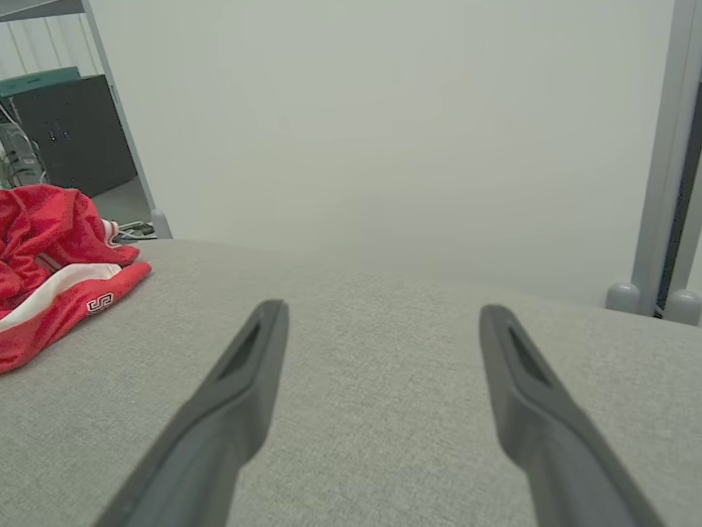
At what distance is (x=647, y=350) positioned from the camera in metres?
0.307

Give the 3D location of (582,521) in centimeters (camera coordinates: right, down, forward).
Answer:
(3.0, 3.4, 5.9)

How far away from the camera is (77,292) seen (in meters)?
0.441

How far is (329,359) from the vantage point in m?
0.332

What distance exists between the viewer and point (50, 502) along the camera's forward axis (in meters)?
0.256

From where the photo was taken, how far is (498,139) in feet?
2.032

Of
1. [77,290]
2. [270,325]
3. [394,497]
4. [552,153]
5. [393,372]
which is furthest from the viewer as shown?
[552,153]

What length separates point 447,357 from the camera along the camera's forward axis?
319 mm

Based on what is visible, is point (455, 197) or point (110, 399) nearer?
point (110, 399)

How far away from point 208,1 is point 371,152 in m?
0.354

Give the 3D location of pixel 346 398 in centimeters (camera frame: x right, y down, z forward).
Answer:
(-0.3, 8.2, 29.1)

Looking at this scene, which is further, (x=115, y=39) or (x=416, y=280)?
(x=115, y=39)

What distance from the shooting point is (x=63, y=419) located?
31.5 cm

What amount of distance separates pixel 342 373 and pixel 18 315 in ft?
0.827

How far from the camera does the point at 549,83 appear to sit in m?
0.557

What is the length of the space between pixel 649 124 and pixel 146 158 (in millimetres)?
943

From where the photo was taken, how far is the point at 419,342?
1.115ft

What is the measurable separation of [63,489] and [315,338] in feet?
0.572

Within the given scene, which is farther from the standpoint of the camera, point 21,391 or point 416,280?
point 416,280

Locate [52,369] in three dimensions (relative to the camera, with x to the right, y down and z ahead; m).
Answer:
(-0.222, 0.080, 0.372)

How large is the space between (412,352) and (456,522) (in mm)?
133

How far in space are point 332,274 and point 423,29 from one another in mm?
355

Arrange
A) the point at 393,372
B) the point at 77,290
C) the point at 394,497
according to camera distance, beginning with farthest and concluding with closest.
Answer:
1. the point at 77,290
2. the point at 393,372
3. the point at 394,497
